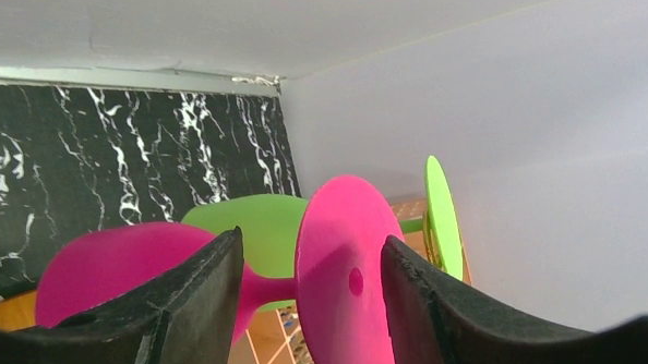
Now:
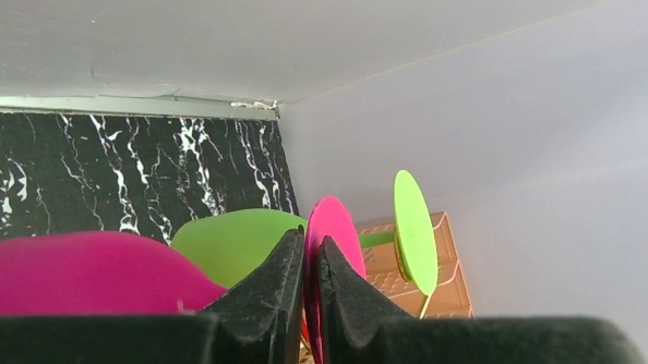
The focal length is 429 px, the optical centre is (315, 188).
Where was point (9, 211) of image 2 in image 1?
[5, 190]
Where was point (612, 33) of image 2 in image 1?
[630, 12]
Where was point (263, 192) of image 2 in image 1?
[265, 170]
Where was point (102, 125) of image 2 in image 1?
[100, 99]
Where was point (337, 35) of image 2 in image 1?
[347, 8]
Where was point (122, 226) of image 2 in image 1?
[123, 205]
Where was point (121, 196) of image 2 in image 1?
[121, 174]
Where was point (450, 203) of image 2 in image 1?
[454, 185]
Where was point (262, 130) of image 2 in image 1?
[264, 106]
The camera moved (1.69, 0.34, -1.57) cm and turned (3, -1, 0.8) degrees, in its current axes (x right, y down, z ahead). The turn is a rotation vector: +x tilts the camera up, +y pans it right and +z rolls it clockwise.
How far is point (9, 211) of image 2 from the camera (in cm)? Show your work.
Match in image 1: (5, 190)
Lens distortion: small
Corrected for the turn = (5, 190) rotated by (-3, 1, -0.8) degrees = (16, 217)
Parallax in x = 16 - 9 = 7 px, too small to triangulate
Depth by eye ≈ 37.3 cm
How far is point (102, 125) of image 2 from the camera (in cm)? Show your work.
Match in image 1: (100, 99)
Lens distortion: small
Corrected for the turn = (100, 99) rotated by (-3, 1, -0.8) degrees = (110, 126)
Parallax in x = 110 - 102 = 8 px, too small to triangulate
Depth by eye ≈ 47.6 cm
